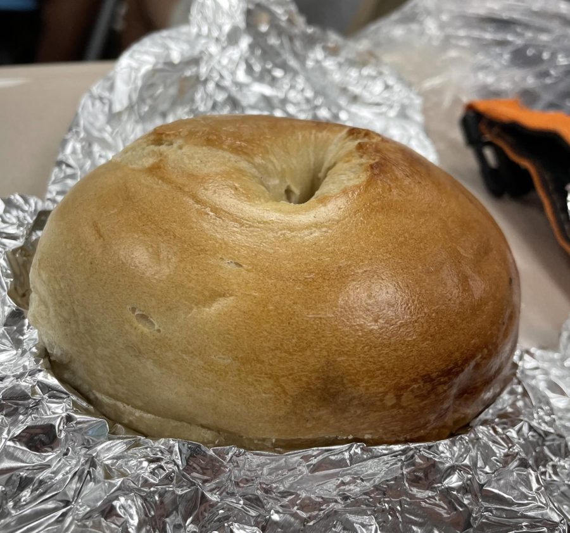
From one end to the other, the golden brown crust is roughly 0.113 metres.
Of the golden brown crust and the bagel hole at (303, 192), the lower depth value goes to the golden brown crust.
